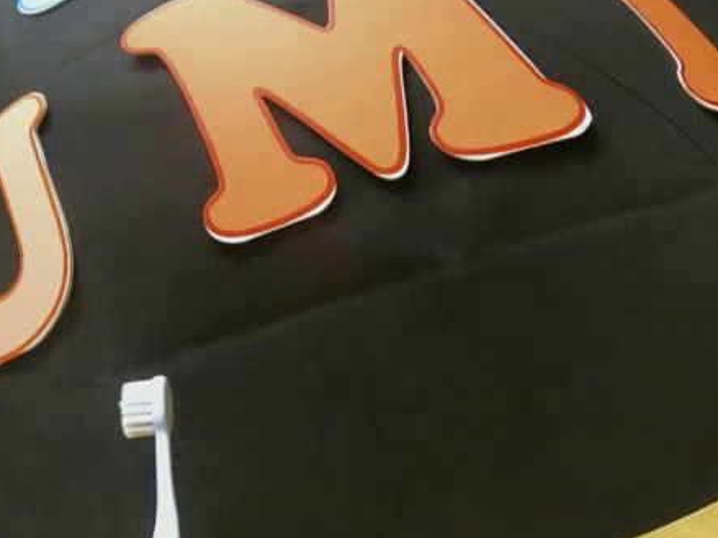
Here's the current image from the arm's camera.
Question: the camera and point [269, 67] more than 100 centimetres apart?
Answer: no

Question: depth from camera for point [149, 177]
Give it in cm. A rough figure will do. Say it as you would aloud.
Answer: forty-eight centimetres

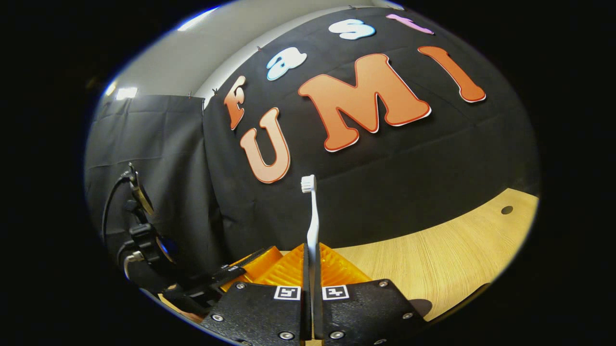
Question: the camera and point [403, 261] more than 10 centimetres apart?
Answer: yes

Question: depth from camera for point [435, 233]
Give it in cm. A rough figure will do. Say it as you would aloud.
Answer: thirty-four centimetres

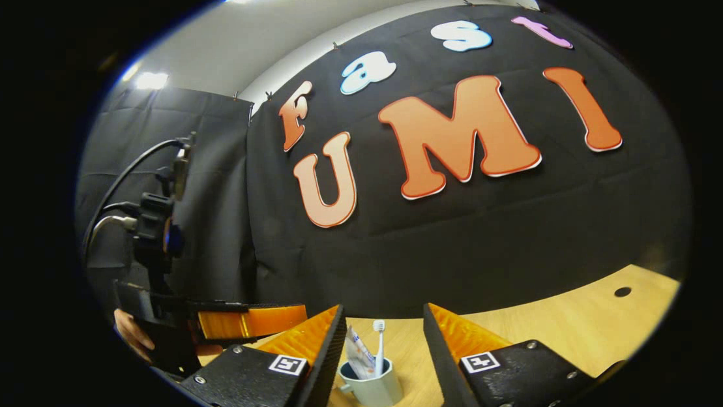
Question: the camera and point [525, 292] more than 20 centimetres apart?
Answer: yes

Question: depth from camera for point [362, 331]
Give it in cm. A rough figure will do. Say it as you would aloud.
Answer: fifty-two centimetres

